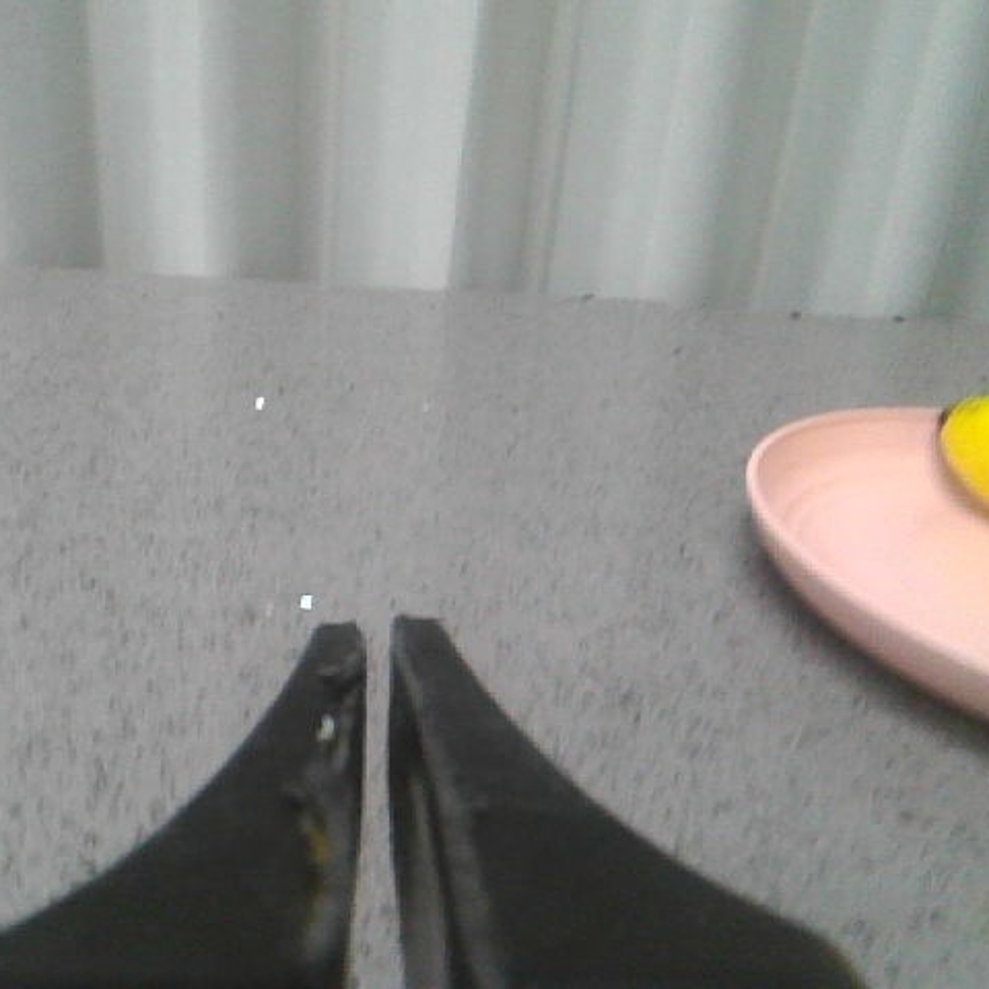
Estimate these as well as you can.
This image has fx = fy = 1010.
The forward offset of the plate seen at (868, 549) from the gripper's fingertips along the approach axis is 8.7 in.
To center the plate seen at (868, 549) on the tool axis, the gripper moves 6.8 in right and 3.3 in down.
